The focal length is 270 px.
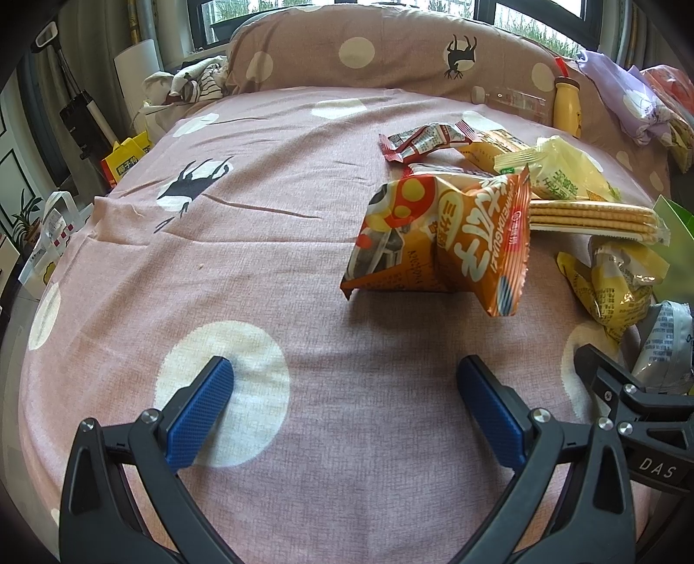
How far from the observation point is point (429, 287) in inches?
4.89

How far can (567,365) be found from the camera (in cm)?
10.1

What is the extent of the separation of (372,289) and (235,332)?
0.069 metres

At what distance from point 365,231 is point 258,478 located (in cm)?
11.5

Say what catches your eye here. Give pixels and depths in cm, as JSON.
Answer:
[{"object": "puffy orange foil bag", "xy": [443, 234], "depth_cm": 9.9}, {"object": "pink dotted bedspread", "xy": [269, 243], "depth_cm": 15.2}]

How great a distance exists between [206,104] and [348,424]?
587 mm

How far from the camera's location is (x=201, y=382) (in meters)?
0.085

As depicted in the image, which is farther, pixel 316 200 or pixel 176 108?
pixel 176 108

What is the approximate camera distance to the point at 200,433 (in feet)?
0.243

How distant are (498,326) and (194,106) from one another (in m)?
0.605

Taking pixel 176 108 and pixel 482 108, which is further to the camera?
pixel 176 108

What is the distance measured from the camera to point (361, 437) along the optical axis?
0.297 feet

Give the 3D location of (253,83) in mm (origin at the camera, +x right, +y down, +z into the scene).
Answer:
(-192, -407, 402)

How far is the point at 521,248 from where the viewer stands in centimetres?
8.7

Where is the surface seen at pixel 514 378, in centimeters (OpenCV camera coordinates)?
(7.8, 4.4, 10.1)

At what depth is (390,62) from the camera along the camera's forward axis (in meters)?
0.376

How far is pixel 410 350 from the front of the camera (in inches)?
4.44

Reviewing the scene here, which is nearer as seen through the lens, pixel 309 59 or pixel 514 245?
pixel 514 245
